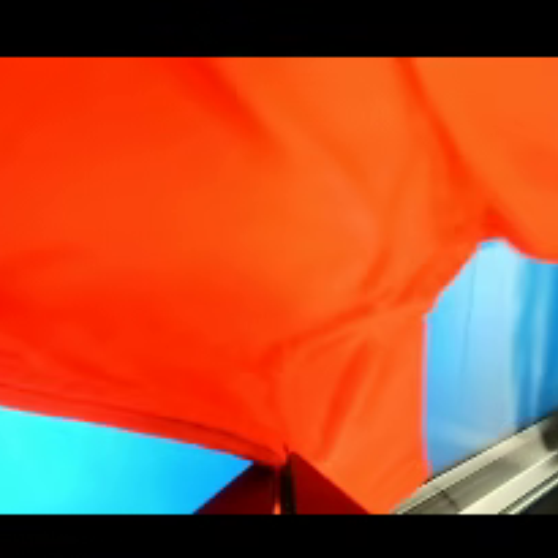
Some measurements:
Q1. What's the z-distance of point (543, 428) from the camera?
[1] 37.1 cm
[2] 22.6 cm
[3] 61.1 cm
A1. [3] 61.1 cm

Q2. Is point (55, 491) or is point (477, 330) the farther one from the camera?
[1] point (477, 330)
[2] point (55, 491)
A2. [1] point (477, 330)

Q3. What's the distance to point (77, 461) from the camera position?
[1] 41.2 cm
[2] 24.4 cm
A3. [2] 24.4 cm

Q4. Work out how far point (12, 425) is from the camera's viewpoint.
[1] 11.3 cm
[2] 22.2 cm
A4. [2] 22.2 cm

Q5. Estimate the distance from the camera to point (39, 447).
[1] 34.6 cm
[2] 23.1 cm
A5. [2] 23.1 cm

